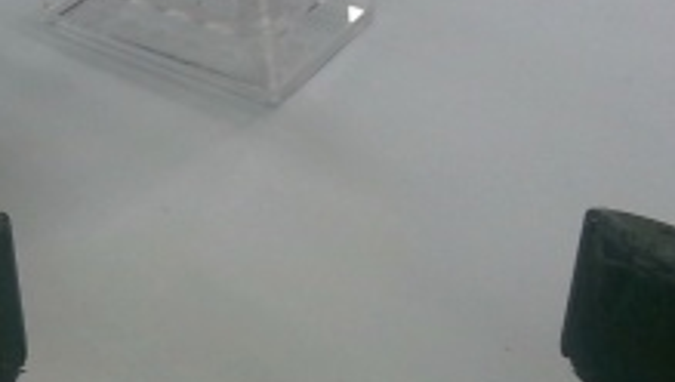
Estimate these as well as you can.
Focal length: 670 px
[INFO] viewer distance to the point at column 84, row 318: 21.3 centimeters.
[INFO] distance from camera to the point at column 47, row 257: 23.3 centimeters.
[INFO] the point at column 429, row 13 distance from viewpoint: 34.4 centimeters.
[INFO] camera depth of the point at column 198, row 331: 21.0 centimeters.
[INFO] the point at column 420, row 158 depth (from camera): 26.9 centimeters.
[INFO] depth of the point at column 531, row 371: 20.1 centimeters.
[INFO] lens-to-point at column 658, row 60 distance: 31.1 centimeters.
